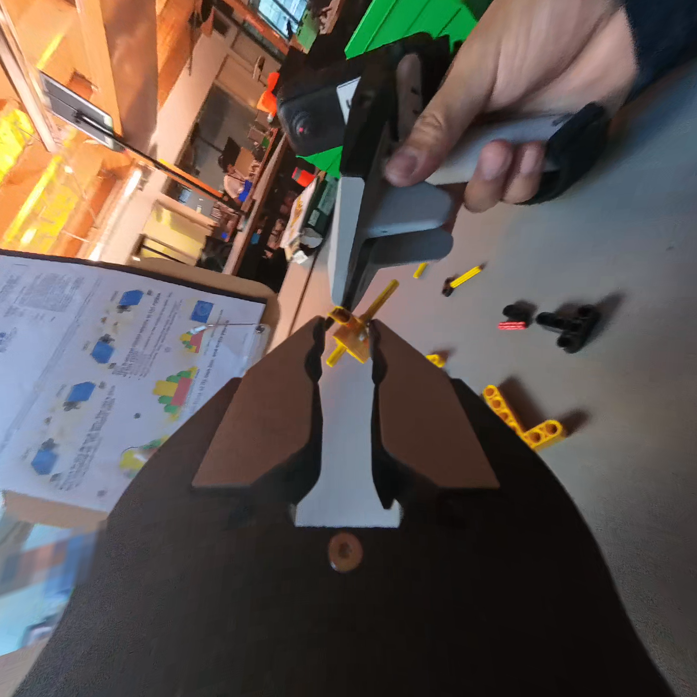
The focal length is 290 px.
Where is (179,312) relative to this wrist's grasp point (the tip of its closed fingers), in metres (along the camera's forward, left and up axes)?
(0.248, 0.232, 0.034)

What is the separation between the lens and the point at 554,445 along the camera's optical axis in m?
0.14

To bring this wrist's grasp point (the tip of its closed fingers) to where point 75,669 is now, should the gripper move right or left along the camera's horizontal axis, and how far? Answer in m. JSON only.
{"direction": "left", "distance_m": 0.036}

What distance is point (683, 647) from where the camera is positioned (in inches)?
3.59

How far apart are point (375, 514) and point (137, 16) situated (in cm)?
617.4

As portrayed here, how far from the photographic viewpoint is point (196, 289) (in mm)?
414

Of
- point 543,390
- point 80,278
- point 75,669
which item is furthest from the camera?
point 80,278

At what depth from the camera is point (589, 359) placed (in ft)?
0.45

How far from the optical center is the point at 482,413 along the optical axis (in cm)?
8.2

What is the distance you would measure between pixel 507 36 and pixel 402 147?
2.30 inches

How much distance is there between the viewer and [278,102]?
0.21 m

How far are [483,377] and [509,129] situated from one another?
0.442ft

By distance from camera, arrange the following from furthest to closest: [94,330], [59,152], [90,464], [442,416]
1. [59,152]
2. [94,330]
3. [90,464]
4. [442,416]

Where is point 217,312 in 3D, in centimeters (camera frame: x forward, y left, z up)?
(40.4, 18.1, 4.9)

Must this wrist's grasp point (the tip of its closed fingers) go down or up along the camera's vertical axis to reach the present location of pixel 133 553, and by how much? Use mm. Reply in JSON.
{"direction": "down", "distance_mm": 52}

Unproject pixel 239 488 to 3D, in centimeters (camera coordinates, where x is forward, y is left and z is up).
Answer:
(6.3, 2.4, -3.0)

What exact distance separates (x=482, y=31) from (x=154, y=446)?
44.4 cm

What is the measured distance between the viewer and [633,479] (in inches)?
4.45

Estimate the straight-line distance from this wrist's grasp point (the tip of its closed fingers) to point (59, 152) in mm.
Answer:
6008

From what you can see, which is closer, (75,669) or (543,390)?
(75,669)

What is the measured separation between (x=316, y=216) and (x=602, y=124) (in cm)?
45.9

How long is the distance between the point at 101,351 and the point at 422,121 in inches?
17.25

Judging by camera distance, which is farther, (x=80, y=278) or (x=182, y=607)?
(x=80, y=278)

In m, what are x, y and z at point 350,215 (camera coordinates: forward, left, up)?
(0.147, -0.001, 0.067)

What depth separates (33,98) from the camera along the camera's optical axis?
3.13m

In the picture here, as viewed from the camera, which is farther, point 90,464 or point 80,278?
point 80,278

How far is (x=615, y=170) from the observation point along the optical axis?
0.16 meters
